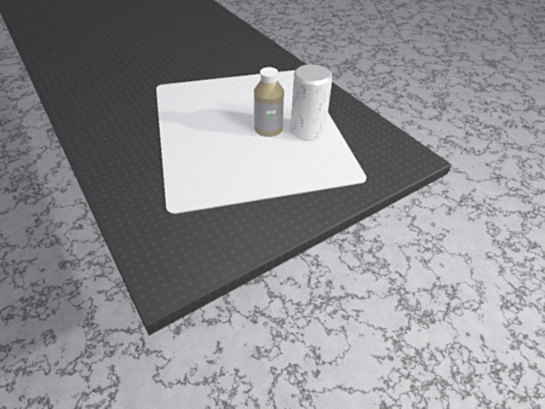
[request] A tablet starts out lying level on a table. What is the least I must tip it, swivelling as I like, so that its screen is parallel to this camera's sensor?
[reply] about 43°
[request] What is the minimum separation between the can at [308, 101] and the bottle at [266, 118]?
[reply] about 0.015 metres
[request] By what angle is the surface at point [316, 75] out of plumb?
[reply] about 90°
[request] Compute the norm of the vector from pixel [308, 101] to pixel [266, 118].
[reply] about 0.087 metres
